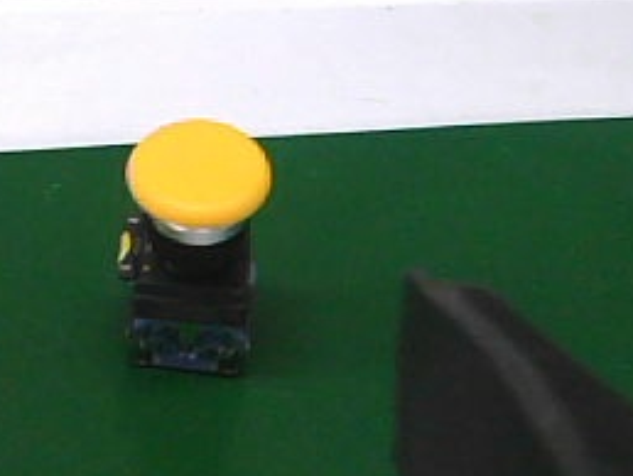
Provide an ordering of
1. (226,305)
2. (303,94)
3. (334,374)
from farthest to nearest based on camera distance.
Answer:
1. (303,94)
2. (334,374)
3. (226,305)

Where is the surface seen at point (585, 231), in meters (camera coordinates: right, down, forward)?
(0.089, -0.003, 0.421)

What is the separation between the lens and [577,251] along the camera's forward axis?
41.5cm

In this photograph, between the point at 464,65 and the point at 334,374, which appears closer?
the point at 334,374

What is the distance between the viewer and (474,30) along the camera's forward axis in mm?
597

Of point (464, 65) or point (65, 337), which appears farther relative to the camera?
point (464, 65)

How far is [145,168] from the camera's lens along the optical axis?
32.8 cm

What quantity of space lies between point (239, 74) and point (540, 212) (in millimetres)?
185

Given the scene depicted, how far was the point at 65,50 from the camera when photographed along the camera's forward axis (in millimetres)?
554

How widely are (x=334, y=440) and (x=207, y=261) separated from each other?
6.4 cm

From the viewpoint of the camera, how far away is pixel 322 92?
55.6 cm

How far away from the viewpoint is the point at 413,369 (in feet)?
0.389

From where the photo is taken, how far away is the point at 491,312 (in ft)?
0.359

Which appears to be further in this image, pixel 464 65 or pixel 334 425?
pixel 464 65

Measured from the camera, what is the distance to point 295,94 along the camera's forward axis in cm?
55.2

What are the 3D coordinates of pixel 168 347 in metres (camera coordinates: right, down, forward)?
(-0.044, 0.032, 0.357)

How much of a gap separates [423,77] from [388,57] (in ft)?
0.065

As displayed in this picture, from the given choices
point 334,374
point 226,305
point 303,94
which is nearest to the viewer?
point 226,305

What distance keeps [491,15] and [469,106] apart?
0.070m

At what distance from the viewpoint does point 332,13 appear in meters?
0.594

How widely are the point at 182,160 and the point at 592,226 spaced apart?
0.524ft

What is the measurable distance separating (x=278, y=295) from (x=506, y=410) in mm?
292

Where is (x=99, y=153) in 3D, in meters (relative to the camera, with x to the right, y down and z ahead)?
(-0.076, -0.029, 0.419)
